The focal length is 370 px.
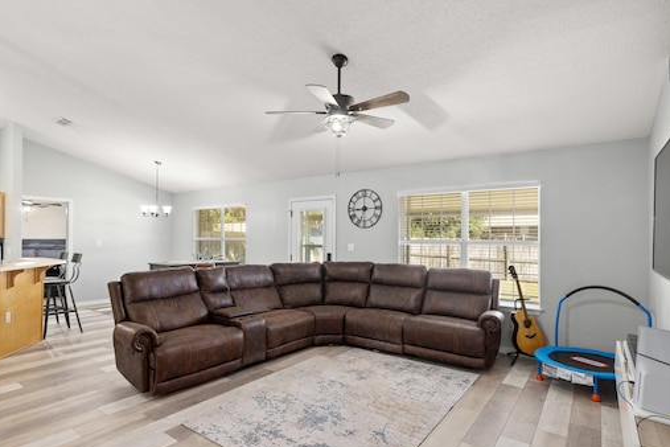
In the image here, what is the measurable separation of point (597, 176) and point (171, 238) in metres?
8.21

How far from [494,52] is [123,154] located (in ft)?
19.9

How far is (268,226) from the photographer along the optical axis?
691cm

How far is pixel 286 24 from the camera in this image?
280cm

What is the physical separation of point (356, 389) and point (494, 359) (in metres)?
1.66

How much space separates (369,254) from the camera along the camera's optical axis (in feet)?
18.7

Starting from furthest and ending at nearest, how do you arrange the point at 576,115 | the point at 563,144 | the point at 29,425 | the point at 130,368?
the point at 563,144
the point at 576,115
the point at 130,368
the point at 29,425

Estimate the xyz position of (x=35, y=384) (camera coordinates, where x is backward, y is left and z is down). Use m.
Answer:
(-3.11, 2.63, 1.41)

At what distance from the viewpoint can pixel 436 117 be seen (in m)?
3.94

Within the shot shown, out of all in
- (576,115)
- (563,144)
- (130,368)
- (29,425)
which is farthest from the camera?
(563,144)

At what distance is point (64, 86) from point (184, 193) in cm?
417

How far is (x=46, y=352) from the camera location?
13.1 feet

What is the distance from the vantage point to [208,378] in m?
3.22

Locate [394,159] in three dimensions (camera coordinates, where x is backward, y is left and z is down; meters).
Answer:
(-5.21, -0.82, -0.88)

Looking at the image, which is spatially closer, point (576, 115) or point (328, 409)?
point (328, 409)

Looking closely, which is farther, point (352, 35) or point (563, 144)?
point (563, 144)

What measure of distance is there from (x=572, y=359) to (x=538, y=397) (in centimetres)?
66

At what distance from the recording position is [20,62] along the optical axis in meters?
4.00

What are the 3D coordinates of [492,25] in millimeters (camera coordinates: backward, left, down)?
(-2519, -1032, -1293)

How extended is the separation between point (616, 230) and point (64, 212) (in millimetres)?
9475

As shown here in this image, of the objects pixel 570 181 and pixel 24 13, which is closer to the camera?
pixel 24 13

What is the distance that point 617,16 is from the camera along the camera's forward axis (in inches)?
91.1

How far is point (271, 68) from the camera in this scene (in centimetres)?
340
